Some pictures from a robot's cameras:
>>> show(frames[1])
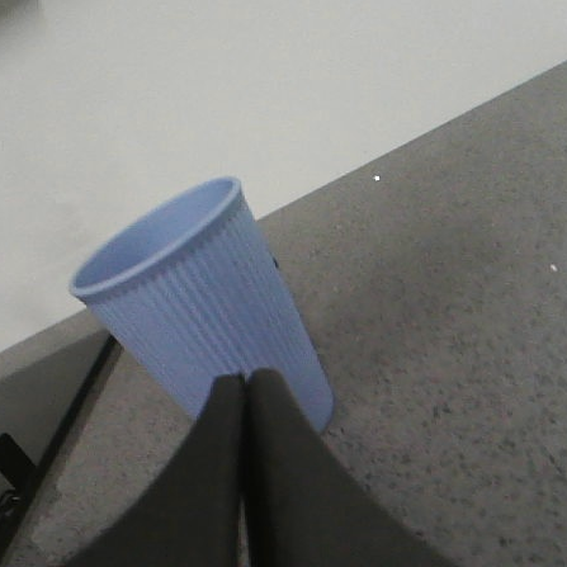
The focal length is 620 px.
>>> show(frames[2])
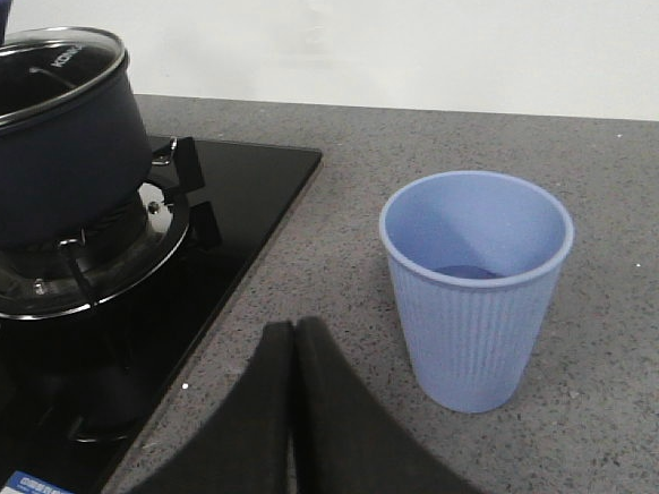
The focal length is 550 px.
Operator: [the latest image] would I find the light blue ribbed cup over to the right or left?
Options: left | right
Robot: right
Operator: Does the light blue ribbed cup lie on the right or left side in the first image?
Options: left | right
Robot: left
